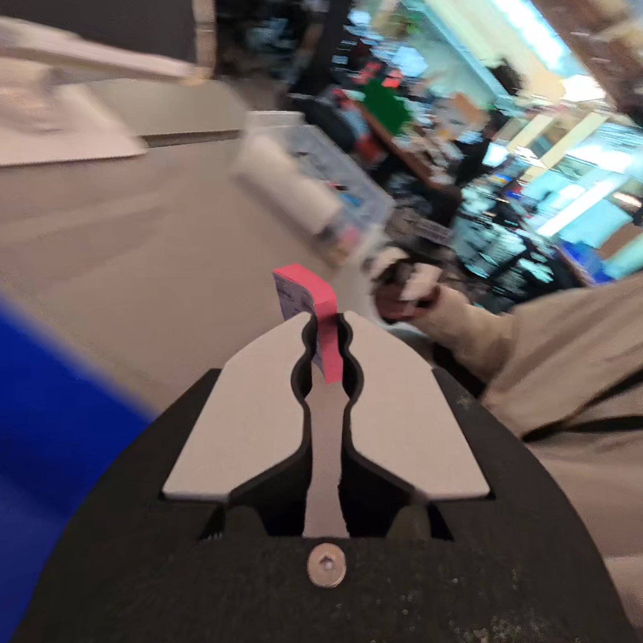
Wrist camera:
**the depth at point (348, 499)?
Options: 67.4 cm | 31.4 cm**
31.4 cm

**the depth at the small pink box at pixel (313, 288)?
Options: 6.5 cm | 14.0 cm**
14.0 cm

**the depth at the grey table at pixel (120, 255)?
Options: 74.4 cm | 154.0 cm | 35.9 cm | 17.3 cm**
35.9 cm

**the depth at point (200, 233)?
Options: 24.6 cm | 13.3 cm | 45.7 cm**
45.7 cm

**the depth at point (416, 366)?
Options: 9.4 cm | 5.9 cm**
9.4 cm

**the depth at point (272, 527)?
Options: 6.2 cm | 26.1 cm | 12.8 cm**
26.1 cm

